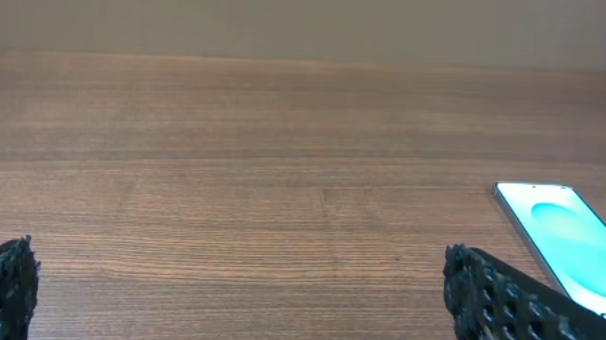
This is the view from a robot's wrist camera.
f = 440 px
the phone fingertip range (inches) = 13
